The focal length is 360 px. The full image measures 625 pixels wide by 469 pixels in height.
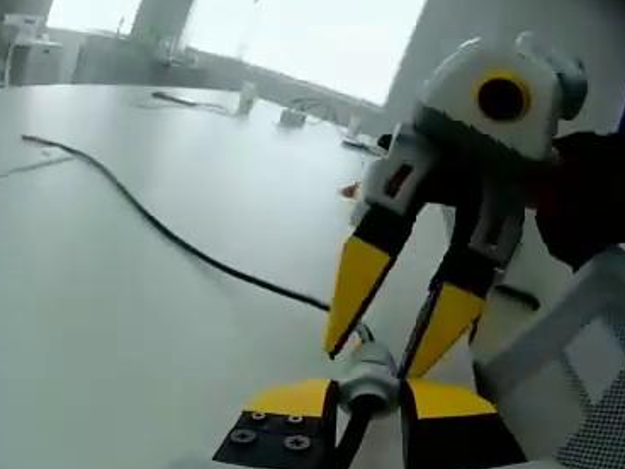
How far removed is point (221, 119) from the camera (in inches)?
41.10

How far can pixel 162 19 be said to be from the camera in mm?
2483

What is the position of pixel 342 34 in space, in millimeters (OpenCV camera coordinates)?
(164, -1363, 2188)

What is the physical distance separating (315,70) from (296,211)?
2109mm

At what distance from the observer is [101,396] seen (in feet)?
0.555

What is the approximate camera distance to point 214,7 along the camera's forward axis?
94.51 inches

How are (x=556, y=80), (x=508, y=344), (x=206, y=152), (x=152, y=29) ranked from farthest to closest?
(x=152, y=29), (x=206, y=152), (x=508, y=344), (x=556, y=80)

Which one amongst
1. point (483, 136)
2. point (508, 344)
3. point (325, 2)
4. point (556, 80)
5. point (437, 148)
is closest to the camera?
point (556, 80)

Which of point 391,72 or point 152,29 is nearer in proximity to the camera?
point 391,72

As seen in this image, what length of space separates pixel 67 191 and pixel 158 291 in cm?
21.5

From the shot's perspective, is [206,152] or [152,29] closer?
[206,152]

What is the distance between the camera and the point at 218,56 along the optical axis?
2.505 m

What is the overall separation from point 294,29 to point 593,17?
2139mm

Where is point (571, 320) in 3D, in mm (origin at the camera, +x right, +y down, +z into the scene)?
(210, 75, 234)

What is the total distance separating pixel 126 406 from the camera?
171mm

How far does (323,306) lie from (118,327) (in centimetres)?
18.1

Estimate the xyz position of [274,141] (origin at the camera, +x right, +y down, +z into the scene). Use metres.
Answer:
(-0.108, -0.249, 0.954)

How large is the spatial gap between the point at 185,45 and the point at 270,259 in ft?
9.311

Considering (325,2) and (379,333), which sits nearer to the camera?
(379,333)

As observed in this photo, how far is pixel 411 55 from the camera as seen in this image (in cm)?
205.7

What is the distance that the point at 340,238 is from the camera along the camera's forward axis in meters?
0.486

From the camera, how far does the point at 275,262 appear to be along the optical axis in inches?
14.89

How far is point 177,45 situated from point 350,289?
10.010 ft
